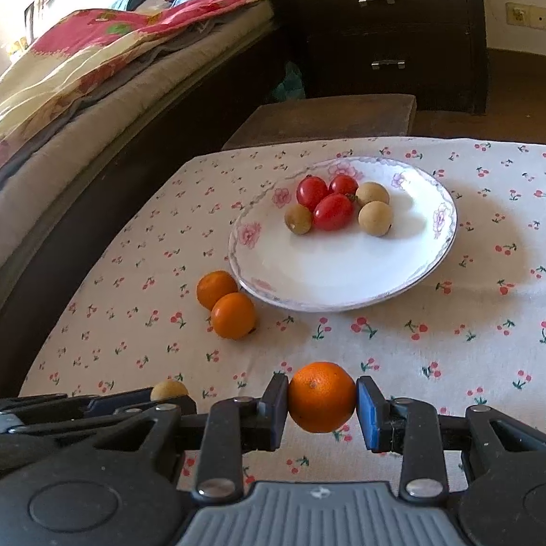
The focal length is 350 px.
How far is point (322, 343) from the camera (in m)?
0.242
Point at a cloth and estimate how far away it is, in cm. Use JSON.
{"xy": [544, 317], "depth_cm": 20.9}
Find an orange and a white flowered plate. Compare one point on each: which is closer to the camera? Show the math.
Orange: pixel (320, 392), depth ≈ 12.6 cm
White flowered plate: pixel (346, 268), depth ≈ 27.3 cm
Comparison: 12.6 < 27.3
Closer to the camera: orange
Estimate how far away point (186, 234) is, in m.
0.358
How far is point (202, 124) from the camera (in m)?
0.570
